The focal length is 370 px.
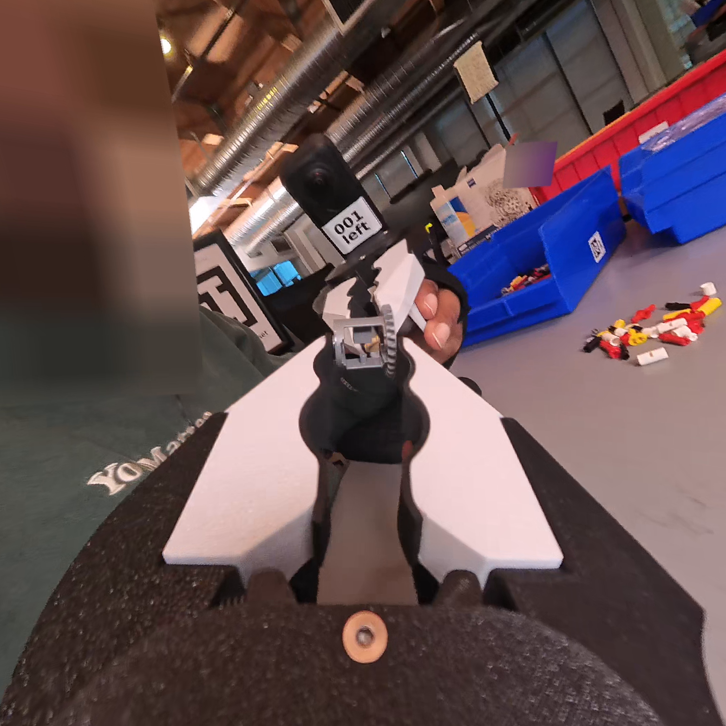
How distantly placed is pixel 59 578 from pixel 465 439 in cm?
23.0

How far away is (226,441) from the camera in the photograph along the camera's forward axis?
86mm

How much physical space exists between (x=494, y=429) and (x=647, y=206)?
45.3 cm

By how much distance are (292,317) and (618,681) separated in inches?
50.36

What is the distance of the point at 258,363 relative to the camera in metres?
0.45

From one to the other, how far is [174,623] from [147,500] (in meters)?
0.03

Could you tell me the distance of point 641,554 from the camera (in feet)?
0.20

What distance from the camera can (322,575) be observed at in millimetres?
268

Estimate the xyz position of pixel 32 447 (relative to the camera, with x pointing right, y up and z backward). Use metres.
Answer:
(-0.198, -0.050, -0.225)

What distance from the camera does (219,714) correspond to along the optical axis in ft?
0.14

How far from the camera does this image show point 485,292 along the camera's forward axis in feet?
2.15

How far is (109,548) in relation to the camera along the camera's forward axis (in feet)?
0.21

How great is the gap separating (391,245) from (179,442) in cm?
21.6

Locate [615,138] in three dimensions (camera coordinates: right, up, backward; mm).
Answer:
(436, 387, -650)

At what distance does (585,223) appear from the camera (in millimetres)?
468

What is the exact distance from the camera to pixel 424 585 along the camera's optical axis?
0.20 metres

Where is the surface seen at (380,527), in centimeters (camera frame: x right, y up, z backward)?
(1.4, -12.4, -27.7)
